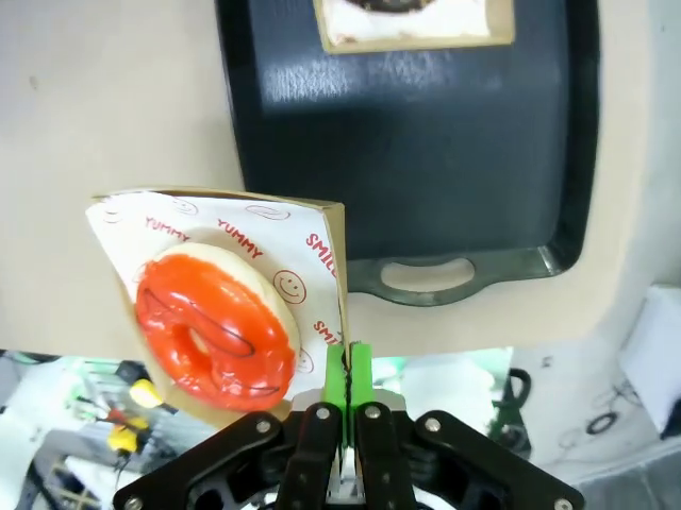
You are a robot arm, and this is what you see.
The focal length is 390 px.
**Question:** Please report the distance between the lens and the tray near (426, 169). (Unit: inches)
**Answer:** approximately 11.8 in

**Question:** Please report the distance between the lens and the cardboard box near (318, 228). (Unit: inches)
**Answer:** approximately 5.2 in

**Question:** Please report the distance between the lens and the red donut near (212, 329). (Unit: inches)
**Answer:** approximately 5.5 in

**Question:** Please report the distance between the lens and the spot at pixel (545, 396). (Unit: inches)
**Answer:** approximately 67.4 in

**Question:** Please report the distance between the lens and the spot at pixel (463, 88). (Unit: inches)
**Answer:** approximately 10.4 in

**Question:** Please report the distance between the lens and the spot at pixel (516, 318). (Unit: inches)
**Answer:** approximately 14.8 in

